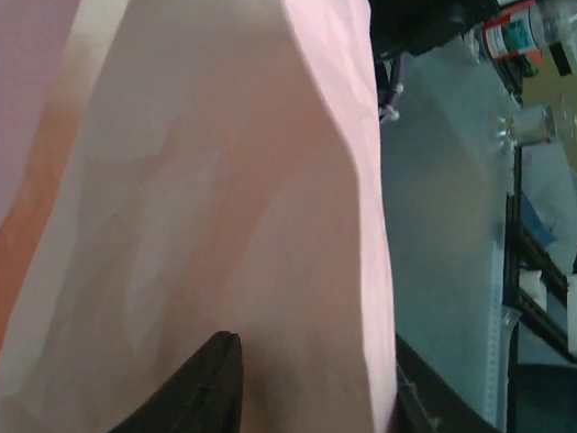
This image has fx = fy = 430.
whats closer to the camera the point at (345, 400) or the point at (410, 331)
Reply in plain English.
Of the point at (345, 400) and the point at (410, 331), nearest the camera position is the point at (345, 400).

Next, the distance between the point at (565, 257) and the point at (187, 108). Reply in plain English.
The direct distance between the point at (565, 257) and the point at (187, 108) works out to 1116 mm.

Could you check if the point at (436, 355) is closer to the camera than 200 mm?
no

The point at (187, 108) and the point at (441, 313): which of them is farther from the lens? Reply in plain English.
Out of the point at (187, 108) and the point at (441, 313), the one further from the camera is the point at (441, 313).

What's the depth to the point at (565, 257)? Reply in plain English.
The camera's distance to the point at (565, 257) comes out to 993 mm.

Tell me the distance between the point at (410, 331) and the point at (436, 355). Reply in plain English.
The direct distance between the point at (410, 331) and the point at (436, 355) works out to 65 mm.

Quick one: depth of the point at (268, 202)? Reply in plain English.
In this image, the depth of the point at (268, 202) is roughly 99 mm.

